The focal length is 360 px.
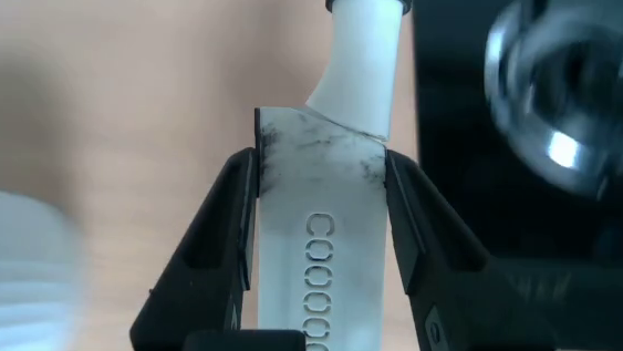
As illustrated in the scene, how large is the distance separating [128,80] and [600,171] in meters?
0.52

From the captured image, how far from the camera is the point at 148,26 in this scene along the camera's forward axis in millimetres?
416

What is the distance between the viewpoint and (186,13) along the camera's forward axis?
422mm

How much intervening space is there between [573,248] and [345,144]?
13.84 inches

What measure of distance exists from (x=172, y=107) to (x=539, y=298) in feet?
1.36

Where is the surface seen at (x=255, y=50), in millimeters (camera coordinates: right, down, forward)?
(-67, -147, 417)

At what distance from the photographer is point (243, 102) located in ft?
1.29

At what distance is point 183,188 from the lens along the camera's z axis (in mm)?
358

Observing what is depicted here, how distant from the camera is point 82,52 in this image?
40.2 cm

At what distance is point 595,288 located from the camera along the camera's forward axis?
1.173ft

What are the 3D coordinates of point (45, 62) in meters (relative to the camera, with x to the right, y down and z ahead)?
(-0.308, -0.131, 0.397)

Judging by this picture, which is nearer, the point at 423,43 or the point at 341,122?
the point at 341,122

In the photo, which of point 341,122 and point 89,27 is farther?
point 89,27

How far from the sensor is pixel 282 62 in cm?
41.4

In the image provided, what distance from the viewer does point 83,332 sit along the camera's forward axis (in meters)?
0.32

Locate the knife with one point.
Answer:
[362,48]

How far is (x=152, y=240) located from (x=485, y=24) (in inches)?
17.76
